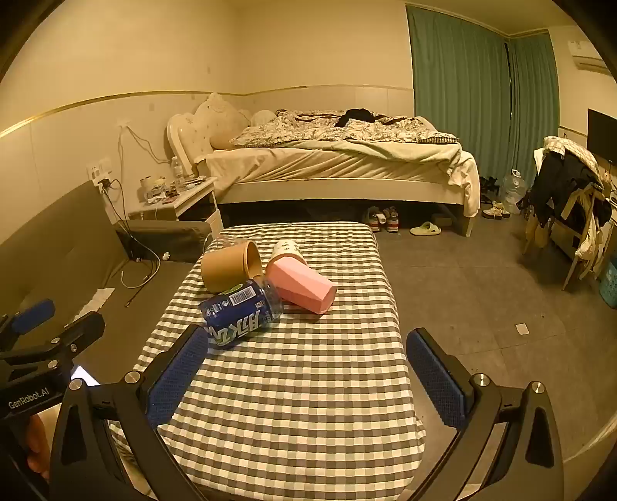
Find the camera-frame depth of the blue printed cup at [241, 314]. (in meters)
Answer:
0.30 meters
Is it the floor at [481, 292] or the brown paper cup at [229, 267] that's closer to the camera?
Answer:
the brown paper cup
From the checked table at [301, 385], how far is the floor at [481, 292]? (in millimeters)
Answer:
1208 millimeters
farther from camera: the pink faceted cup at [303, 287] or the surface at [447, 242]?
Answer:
the surface at [447, 242]
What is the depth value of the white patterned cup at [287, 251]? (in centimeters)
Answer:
39 centimeters
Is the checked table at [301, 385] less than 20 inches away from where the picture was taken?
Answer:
yes
